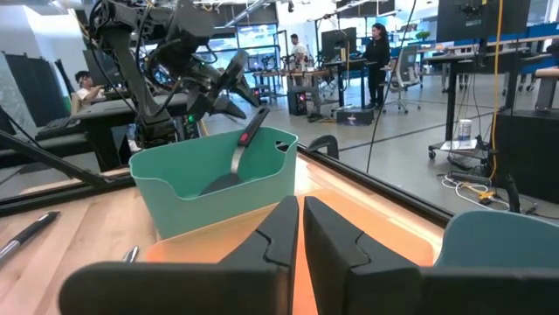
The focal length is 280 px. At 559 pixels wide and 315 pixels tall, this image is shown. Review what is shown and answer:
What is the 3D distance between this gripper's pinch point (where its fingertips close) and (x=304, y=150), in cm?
66.5

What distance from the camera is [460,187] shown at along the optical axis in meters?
2.050

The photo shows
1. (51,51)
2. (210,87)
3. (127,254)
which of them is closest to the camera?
(127,254)

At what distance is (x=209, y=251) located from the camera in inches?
13.82

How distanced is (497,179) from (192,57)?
2.317 metres

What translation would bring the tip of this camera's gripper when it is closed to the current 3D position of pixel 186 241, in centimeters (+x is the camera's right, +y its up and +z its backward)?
(-11.9, -8.0, -23.1)

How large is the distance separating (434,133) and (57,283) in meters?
3.594

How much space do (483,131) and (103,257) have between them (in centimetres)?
328.5

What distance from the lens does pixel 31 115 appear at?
11.978 ft

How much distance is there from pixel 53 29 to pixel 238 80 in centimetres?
530.5

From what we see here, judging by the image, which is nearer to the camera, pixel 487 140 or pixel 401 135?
pixel 487 140

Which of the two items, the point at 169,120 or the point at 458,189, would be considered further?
the point at 458,189

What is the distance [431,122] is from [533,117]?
1967 millimetres

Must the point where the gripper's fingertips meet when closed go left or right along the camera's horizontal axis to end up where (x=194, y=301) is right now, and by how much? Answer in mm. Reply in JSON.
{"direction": "left", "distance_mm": 21}

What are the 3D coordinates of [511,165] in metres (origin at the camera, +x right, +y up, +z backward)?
(1.606, -0.047, -1.920)

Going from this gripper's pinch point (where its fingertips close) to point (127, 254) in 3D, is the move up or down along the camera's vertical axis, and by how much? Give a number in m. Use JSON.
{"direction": "down", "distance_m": 0.126}

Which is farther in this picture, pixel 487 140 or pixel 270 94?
pixel 270 94

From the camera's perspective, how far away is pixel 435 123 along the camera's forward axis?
11.732ft

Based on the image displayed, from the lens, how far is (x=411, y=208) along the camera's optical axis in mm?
454

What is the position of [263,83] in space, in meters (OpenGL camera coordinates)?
(-0.259, 1.437, -5.416)

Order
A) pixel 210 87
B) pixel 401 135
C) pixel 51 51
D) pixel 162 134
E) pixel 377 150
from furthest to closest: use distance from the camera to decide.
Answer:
pixel 51 51
pixel 401 135
pixel 377 150
pixel 162 134
pixel 210 87

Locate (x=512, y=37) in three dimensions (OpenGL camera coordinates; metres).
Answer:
(1.738, 0.897, -2.073)

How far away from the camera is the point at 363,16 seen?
17.268 feet

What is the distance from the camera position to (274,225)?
0.078 meters

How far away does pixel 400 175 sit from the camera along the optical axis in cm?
234.6

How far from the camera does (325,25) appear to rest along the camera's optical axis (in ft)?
17.279

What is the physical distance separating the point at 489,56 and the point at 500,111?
44.7 cm
